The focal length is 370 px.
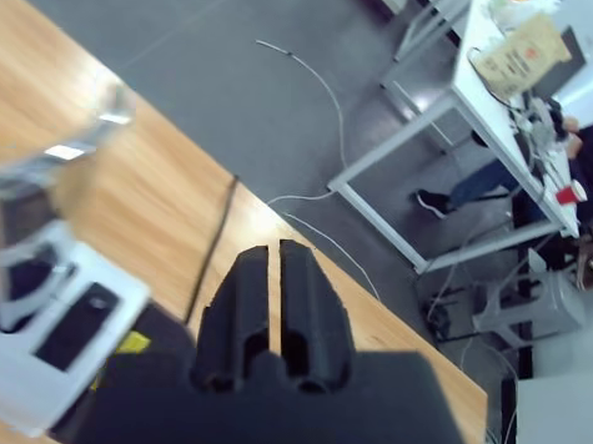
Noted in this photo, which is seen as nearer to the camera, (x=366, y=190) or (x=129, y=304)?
(x=129, y=304)

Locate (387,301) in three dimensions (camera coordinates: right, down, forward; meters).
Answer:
(0.465, 0.407, 1.904)

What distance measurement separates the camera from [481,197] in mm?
2632

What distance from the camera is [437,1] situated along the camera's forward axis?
3.587 m

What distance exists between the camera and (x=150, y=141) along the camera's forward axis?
0.528 metres

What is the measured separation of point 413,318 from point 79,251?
1.982 meters

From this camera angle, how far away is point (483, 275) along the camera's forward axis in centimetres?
257.5

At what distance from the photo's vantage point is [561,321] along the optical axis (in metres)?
2.159

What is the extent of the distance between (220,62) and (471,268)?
1.966 m

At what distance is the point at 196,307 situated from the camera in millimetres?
461

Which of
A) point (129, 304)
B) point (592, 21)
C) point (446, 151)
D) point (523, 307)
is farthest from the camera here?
point (592, 21)

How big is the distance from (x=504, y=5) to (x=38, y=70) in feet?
8.037

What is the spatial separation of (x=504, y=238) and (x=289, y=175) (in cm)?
105.3

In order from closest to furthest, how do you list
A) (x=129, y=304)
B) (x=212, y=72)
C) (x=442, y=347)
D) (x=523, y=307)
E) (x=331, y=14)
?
(x=129, y=304), (x=212, y=72), (x=442, y=347), (x=523, y=307), (x=331, y=14)

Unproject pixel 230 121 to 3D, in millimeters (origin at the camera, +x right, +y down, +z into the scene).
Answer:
(-309, -462, 1766)

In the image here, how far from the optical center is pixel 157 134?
0.541 meters

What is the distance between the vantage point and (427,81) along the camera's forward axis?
3317mm

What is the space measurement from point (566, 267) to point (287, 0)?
7.761 ft

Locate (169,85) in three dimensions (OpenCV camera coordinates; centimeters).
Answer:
(-54.9, -58.5, 163.4)

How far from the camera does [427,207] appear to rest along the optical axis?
8.246 feet

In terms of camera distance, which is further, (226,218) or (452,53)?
(452,53)

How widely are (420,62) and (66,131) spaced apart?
343.2 centimetres

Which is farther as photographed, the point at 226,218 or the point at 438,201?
the point at 438,201
